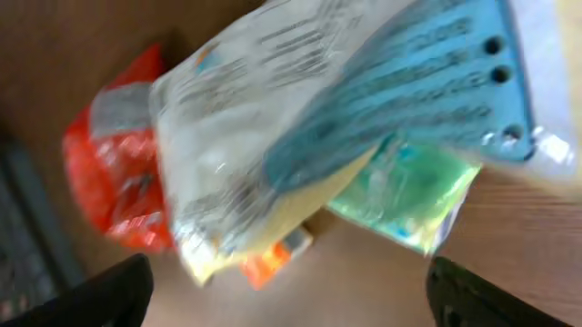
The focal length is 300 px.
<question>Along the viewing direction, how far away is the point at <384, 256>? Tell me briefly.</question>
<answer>Close to 16.8 centimeters.</answer>
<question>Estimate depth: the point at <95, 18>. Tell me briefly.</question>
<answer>25.0 centimeters from the camera.</answer>
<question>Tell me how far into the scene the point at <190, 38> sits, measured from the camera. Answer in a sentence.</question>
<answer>It's roughly 19.9 centimeters from the lens.</answer>
